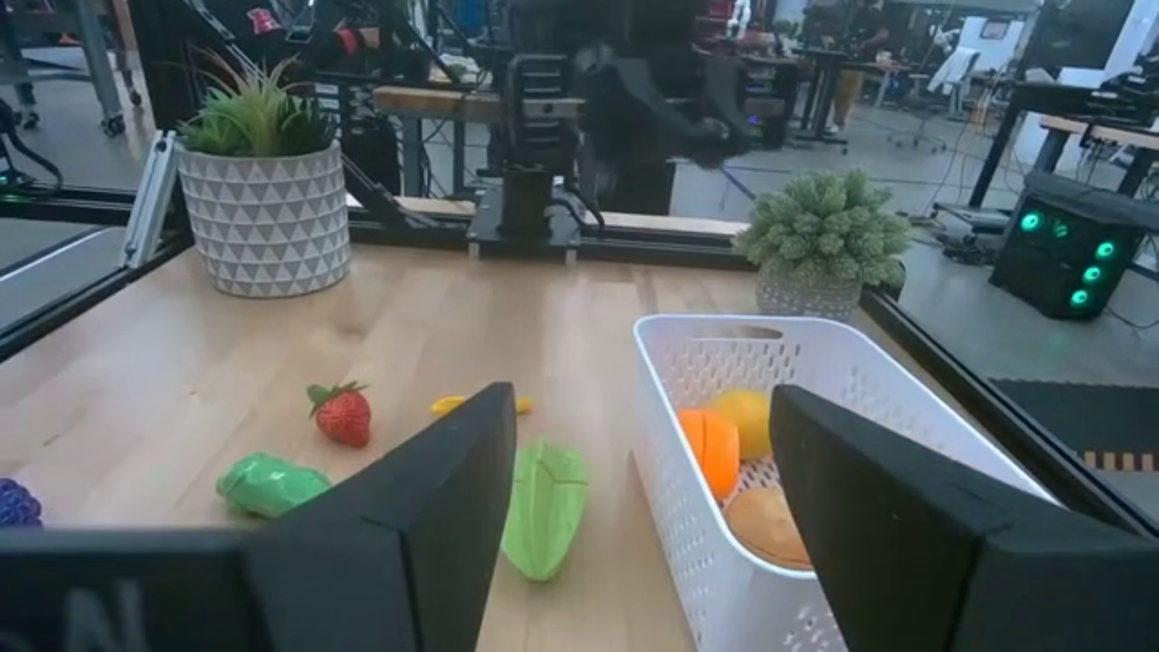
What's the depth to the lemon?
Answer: About 35.8 cm.
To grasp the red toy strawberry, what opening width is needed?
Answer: About 3.2 cm.
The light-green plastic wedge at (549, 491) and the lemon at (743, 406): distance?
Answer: About 13.6 cm.
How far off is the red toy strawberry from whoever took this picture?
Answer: About 35.3 cm.
